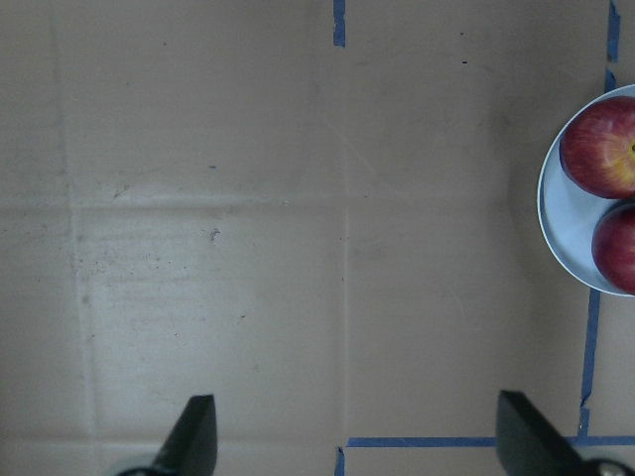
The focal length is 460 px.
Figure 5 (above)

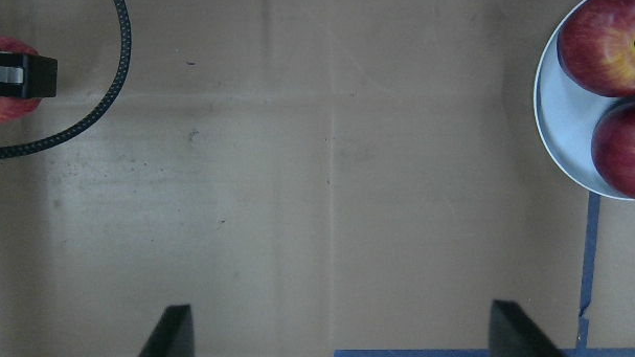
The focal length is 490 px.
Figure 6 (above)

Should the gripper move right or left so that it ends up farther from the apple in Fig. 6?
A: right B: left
B
